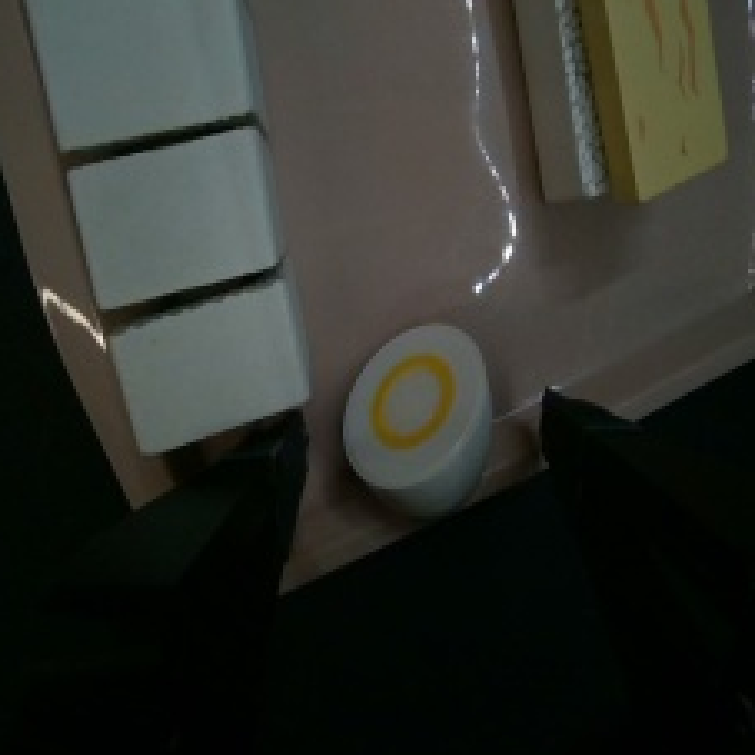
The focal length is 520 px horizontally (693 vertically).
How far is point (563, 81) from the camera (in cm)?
12.0
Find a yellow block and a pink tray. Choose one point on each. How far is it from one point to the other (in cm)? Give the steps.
Yellow block: at (643, 4), depth ~ 11.3 cm
Pink tray: at (400, 121), depth ~ 13.3 cm
Gap across the image ~ 5.4 cm
Depth gap = 13.3 - 11.3 = 2.0 cm
Distance = sqrt(gap across the image**2 + depth gap**2) = sqrt(5.4**2 + 2.0**2) = 5.8 cm
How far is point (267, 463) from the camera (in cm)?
11.3
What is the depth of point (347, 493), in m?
0.142
